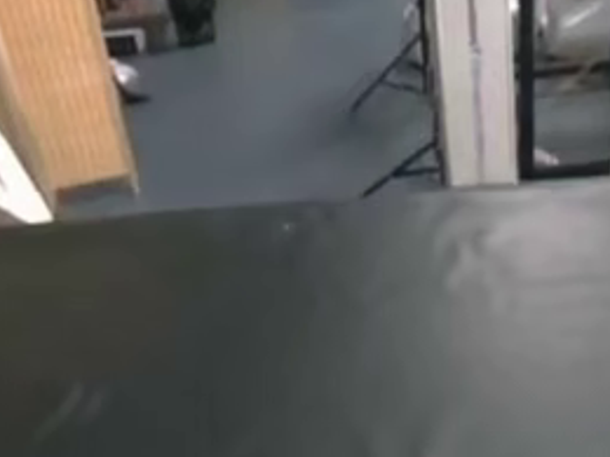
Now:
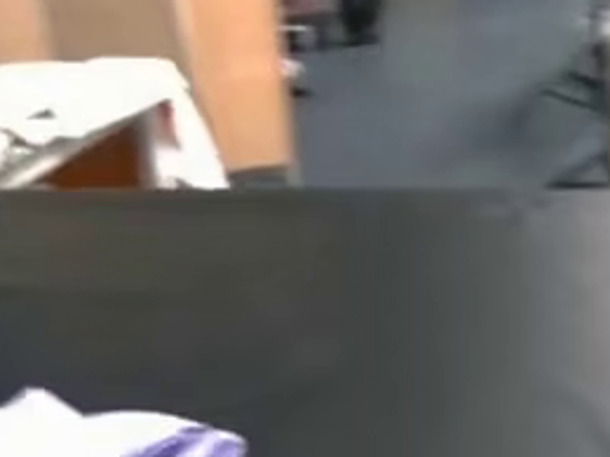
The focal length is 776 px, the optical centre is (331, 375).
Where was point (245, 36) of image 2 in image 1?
[65, 46]
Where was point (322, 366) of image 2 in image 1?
[96, 415]
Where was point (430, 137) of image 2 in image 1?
[272, 134]
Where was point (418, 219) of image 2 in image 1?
[207, 240]
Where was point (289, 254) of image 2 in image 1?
[72, 291]
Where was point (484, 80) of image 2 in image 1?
[321, 74]
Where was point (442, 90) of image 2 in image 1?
[280, 86]
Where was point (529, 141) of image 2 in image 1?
[368, 132]
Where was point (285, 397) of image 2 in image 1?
[54, 454]
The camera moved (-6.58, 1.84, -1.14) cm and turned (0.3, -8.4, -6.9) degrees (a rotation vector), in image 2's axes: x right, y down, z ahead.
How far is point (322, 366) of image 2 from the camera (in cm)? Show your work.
Match in image 1: (96, 415)
Lens distortion: small
Without the rotation = (96, 415) rotated by (-0.3, 8.4, 6.9) degrees = (212, 397)
Shift in x = 212 − 322 = -110 px
Pixels from centre = 212 − 331 = -119 px
Depth = (focal length × move right − pixels from centre × move ahead) ÷ shift = (776 × (-6.58) − (-119) × (-1.14)) ÷ (-110) = (-5106.08 − 135.66) ÷ (-110) = -5241.74 ÷ (-110) = 47.7 cm
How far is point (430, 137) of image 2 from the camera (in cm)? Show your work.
Match in image 1: (272, 134)
Lens distortion: small
Without the rotation = (272, 134) rotated by (-0.3, 8.4, 6.9) degrees = (415, 139)
Shift in x = 415 − 430 = -15 px
Pixels from centre = 415 − 331 = 84 px
Depth = (focal length × move right − pixels from centre × move ahead) ÷ shift = (776 × (-6.58) − 84 × (-1.14)) ÷ (-15) = (-5106.08 − (-95.76)) ÷ (-15) = -5010.32 ÷ (-15) = 334.0 cm
